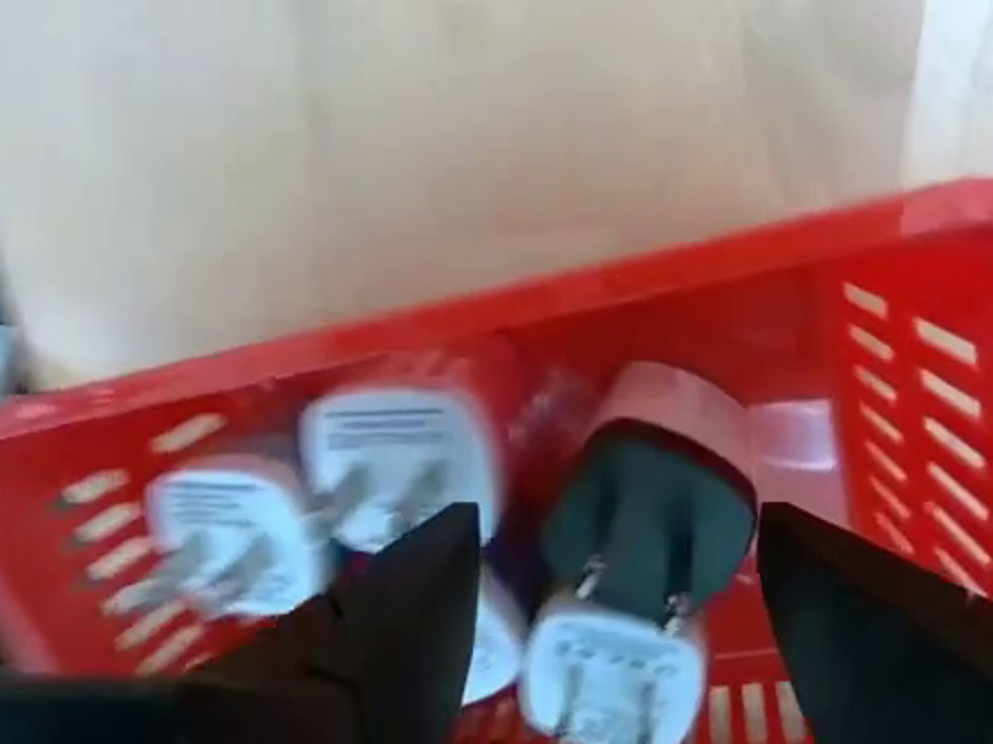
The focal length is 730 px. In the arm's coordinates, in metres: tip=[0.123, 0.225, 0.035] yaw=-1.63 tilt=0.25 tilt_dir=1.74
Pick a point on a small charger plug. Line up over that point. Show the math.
Small charger plug: pixel (613, 680)
Spot straight below the gripper: (619, 534)
Error right in the image: about 0.001 m
Error up in the image: about -0.027 m
Image right, in the arm's axes = (cos(yaw), sin(yaw)) = (cos(-1.63), sin(-1.63)) = (-0.059, -0.998)
Image up, in the arm's axes = (-sin(yaw), cos(yaw)) = (0.998, -0.059)
Move = error right * image right + error up * image up = 0.001 * (-0.059, -0.998) + (-0.027) * (0.998, -0.059) = (-0.027, 0.001) m
Target = tip + move = (0.123, 0.225) + (-0.027, 0.001) = (0.096, 0.226) m
Length of the move = sqrt((-0.027)^2 + 0.001^2) = 0.027 m
Already lined up (within 0.02 m)? 0.027 >= 0.02, so no
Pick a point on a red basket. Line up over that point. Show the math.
Red basket: pixel (886, 305)
Spot straight below the gripper: (619, 534)
Error right in the image: about 0.033 m
Error up in the image: about 0.035 m
Image right, in the arm's axes = (cos(yaw), sin(yaw)) = (cos(-1.63), sin(-1.63)) = (-0.059, -0.998)
Image up, in the arm's axes = (-sin(yaw), cos(yaw)) = (0.998, -0.059)
Move = error right * image right + error up * image up = 0.033 * (-0.059, -0.998) + 0.035 * (0.998, -0.059) = (0.033, -0.035) m
Target = tip + move = (0.123, 0.225) + (0.033, -0.035) = (0.156, 0.190) m
Length of the move = sqrt(0.033^2 + (-0.035)^2) = 0.048 m
Already lined up (within 0.02 m)? 0.048 >= 0.02, so no
